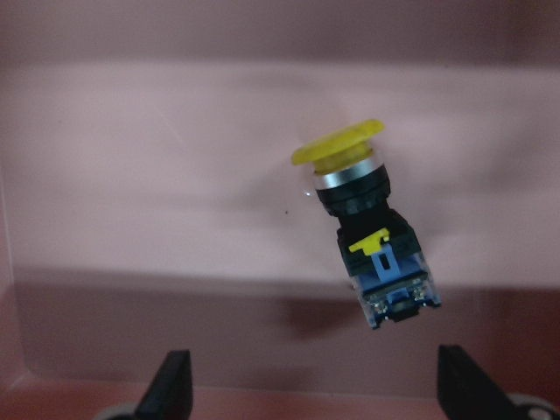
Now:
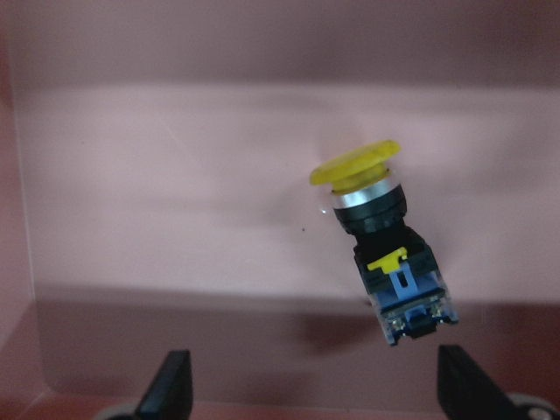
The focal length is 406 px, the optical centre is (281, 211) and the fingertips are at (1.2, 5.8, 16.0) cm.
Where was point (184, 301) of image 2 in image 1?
[167, 285]
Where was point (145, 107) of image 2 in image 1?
[130, 86]
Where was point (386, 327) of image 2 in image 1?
[368, 310]
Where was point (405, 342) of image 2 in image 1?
[387, 325]
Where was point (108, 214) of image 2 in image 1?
[90, 200]
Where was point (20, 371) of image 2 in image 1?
out of view
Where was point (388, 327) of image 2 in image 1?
[371, 310]
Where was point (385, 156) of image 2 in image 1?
[368, 134]
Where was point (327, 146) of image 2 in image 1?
[311, 127]
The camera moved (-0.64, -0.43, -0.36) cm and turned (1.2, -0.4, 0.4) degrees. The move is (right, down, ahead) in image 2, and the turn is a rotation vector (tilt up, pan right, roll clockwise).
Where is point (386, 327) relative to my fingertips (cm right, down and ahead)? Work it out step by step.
Match in image 1: (368, 310)
Lens distortion: small
Corrected for the turn = (368, 310) rotated by (-1.2, 0.4, -0.4) degrees = (372, 319)
Parallax in x = 372 - 386 = -14 px
Pixels from centre = 372 - 281 = 91 px
Depth = (focal length * move right - pixels from centre * move ahead) / parallax = (406 * (-0.64) - 91 * (-0.36)) / (-14) = (-259.84 - (-32.76)) / (-14) = -227.08 / (-14) = 16.2 cm
Right of the camera = (x - centre x) * depth / focal length = (386 - 281) * 16.2 / 406 = 4.2 cm
Down from the camera = (y - centre y) * depth / focal length = (327 - 211) * 16.2 / 406 = 4.6 cm
From the fingertips = (right, down, depth) - fingertips = (4.2, 4.6, 16.2) - (1.2, 5.8, 16.0) = (3.0, -1.2, 0.2) cm
Would closing now pinch that exact spot? maybe
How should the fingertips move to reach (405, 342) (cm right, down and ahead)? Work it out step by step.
Match in image 1: (387, 325)
Lens distortion: small, but the point shifts too little to triangulate reliably
Estimated depth ≈ 20.0 cm
Right of the camera = (x - centre x) * depth / focal length = (405 - 281) * 20.0 / 406 = 6.1 cm
Down from the camera = (y - centre y) * depth / focal length = (342 - 211) * 20.0 / 406 = 6.5 cm
From the fingertips = (right, down, depth) - fingertips = (6.1, 6.5, 20.0) - (1.2, 5.8, 16.0) = (4.9, 0.7, 4.0) cm
Would closing now pinch that exact spot? no
